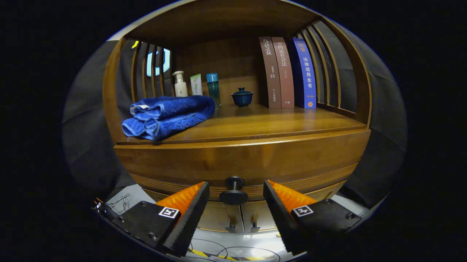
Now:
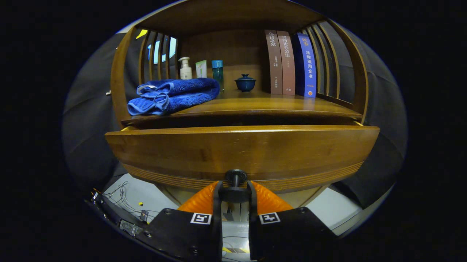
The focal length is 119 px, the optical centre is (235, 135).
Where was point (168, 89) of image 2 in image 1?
[159, 111]
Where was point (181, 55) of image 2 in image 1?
[176, 68]
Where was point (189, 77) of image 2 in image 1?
[184, 93]
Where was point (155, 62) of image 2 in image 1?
[149, 75]
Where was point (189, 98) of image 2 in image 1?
[182, 120]
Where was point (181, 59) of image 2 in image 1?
[175, 74]
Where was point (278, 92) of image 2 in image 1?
[277, 106]
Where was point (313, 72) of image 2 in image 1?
[312, 81]
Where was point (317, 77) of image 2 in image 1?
[316, 86]
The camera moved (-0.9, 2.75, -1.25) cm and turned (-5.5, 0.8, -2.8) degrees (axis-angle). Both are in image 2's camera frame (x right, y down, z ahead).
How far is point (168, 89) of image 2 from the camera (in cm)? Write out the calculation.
Same point in image 1: (159, 111)
Lens distortion: too large to triangulate
Estimated depth ≈ 18.9 cm
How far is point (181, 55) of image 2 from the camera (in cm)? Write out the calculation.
Same point in image 1: (176, 68)
Lens distortion: too large to triangulate
Estimated depth ≈ 39.4 cm
